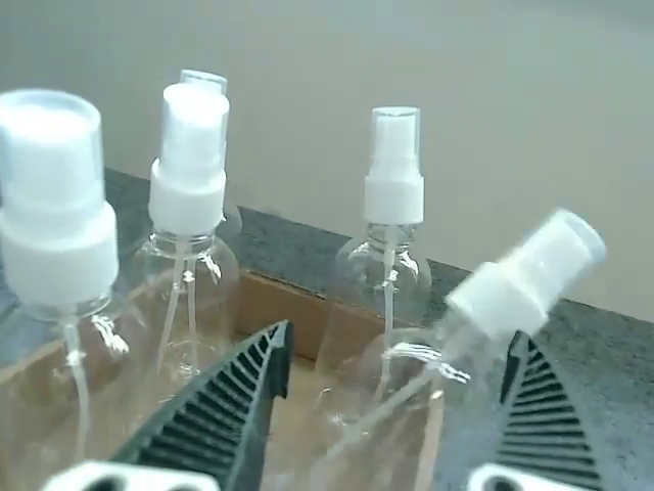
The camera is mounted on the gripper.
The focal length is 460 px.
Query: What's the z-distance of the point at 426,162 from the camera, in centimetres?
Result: About 36.6cm from the camera.
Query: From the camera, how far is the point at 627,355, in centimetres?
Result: 31.7cm or so.
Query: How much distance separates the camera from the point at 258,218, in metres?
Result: It's roughly 0.408m from the lens.
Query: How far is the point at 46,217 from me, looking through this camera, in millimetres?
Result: It's roughly 88mm from the lens.
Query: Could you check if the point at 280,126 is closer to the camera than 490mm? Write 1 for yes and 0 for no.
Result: 1
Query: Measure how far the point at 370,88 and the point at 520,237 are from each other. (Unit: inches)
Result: They're about 6.6in apart.
